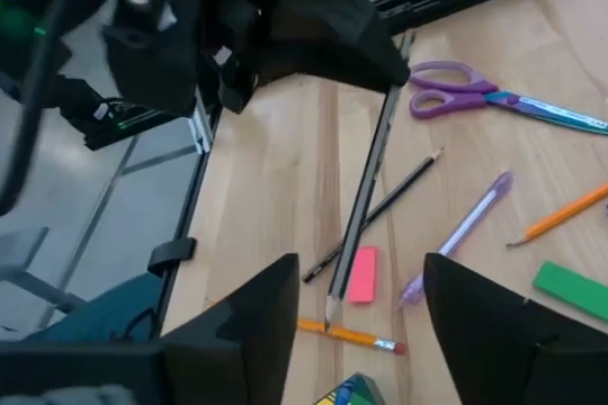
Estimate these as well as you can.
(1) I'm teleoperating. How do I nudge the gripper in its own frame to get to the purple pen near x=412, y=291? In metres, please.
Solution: 0.051 right / 0.096 down / 0.127 forward
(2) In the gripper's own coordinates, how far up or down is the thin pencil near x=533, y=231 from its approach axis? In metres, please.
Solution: 0.051 down
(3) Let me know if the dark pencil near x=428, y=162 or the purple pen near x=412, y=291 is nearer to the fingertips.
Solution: purple pen
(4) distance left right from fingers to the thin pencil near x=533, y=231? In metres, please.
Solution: 0.133 right
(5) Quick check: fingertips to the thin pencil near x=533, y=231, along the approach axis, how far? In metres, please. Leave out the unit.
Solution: 0.134
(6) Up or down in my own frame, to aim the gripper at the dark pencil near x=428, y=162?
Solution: down
